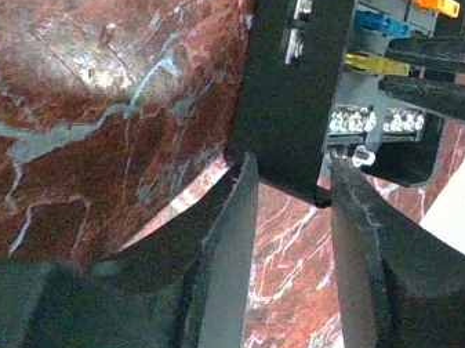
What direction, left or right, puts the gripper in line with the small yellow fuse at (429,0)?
right
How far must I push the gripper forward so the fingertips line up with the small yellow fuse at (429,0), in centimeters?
5.2
